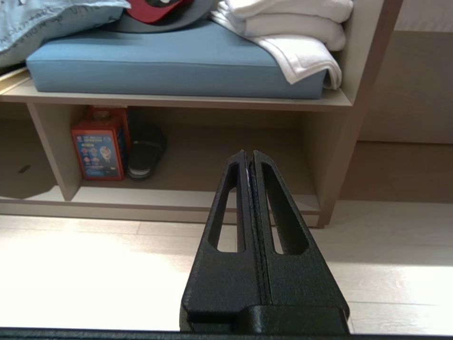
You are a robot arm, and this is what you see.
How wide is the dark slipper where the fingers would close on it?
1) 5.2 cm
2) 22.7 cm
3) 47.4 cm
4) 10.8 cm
4
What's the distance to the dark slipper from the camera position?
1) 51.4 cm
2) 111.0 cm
2
